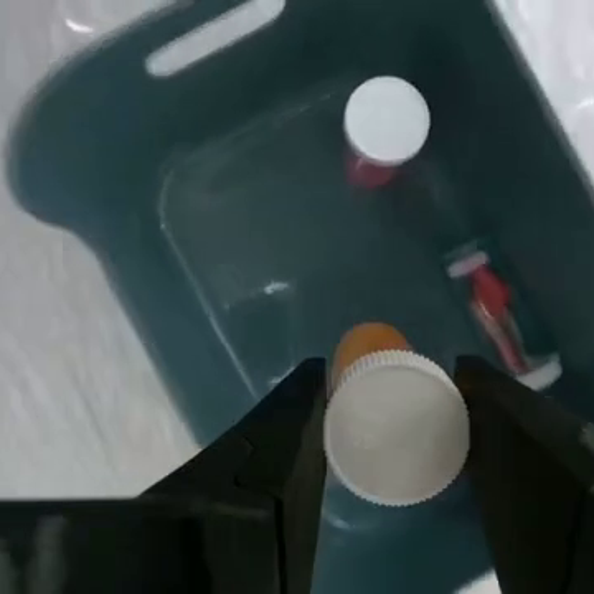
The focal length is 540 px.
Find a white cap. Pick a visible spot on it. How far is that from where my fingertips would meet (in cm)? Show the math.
Where the fingertips would meet: at (401, 387), depth ≈ 10.9 cm
White cap: at (395, 418), depth ≈ 9.1 cm
Forward = object depth - fingertip depth = 9.1 - 10.9 = -1.8 cm
Right of the fingertips ≈ -0.3 cm
Down from the fingertips ≈ 0.2 cm
Total distance = √(forward² + right² + down²) = √((-1.8)² + (-0.3)² + 0.2²) = 1.8 cm
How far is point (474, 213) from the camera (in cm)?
21.8
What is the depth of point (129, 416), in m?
0.226
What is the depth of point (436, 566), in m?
0.191
